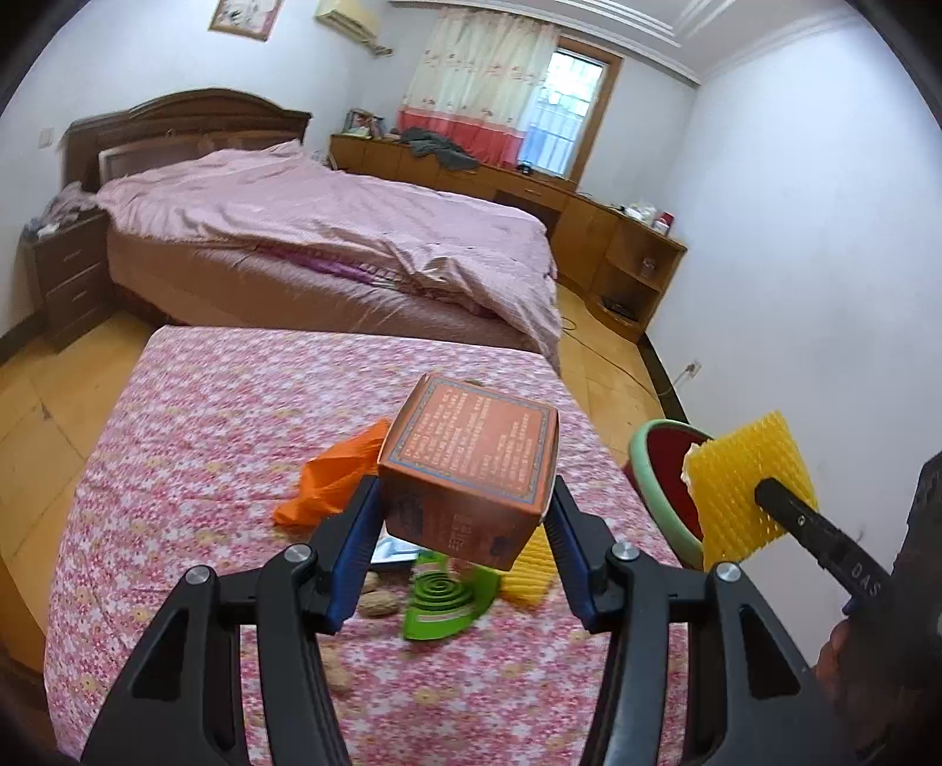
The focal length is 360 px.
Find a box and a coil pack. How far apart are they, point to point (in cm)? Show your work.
Box: at (471, 472), depth ≈ 9.7 cm
Coil pack: at (448, 601), depth ≈ 20.7 cm
Offset across the image ≈ 11.6 cm
Depth offset = 20.7 - 9.7 = 11.0 cm
Straight-line distance = sqrt(offset across the image^2 + depth offset^2) = sqrt(11.6^2 + 11.0^2) = 16.0 cm
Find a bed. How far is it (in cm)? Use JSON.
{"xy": [330, 230], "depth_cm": 89.1}
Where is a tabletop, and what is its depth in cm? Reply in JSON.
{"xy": [195, 436], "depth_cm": 25.9}
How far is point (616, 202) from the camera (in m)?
2.82
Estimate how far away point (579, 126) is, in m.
2.67
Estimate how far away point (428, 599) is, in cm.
20.1
